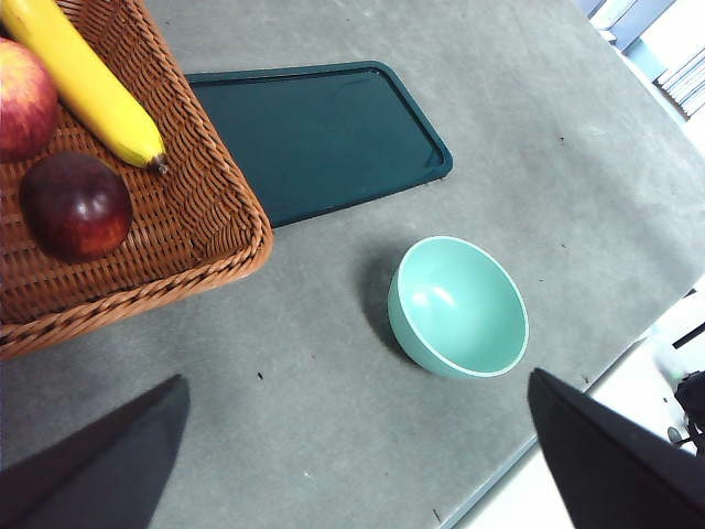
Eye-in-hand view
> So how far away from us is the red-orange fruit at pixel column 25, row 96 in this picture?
I'd say 0.30 meters.
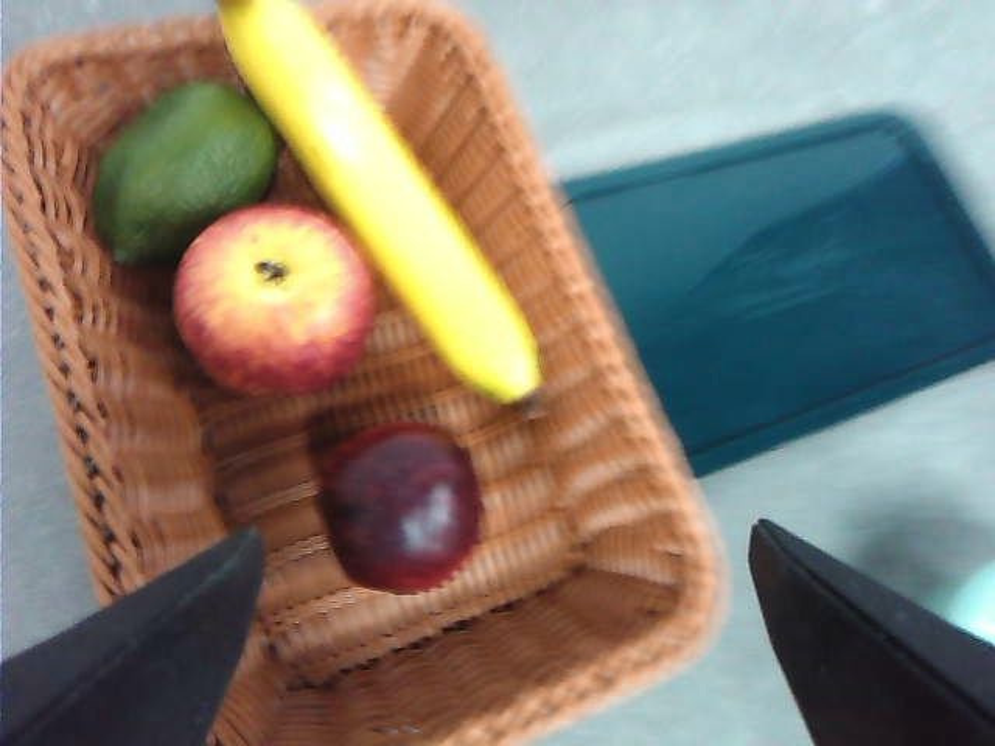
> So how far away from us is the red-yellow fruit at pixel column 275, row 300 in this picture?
I'd say 0.24 meters.
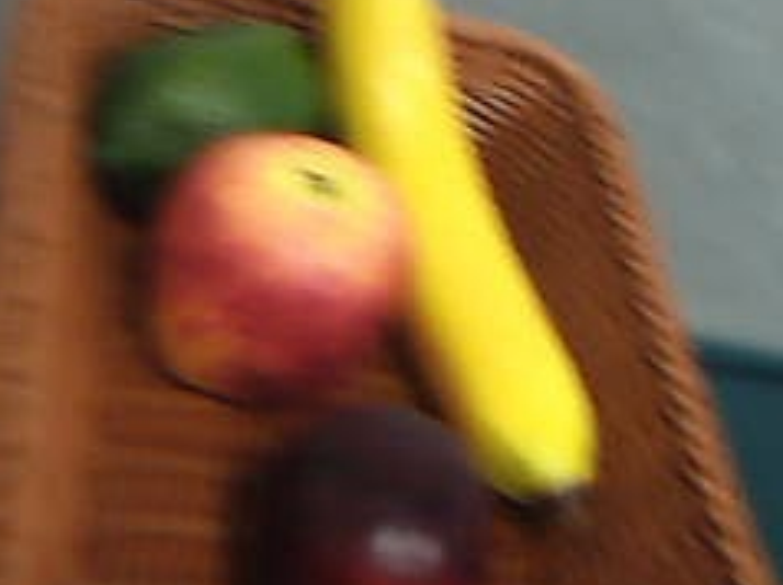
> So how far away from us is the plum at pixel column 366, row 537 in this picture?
I'd say 0.33 meters.
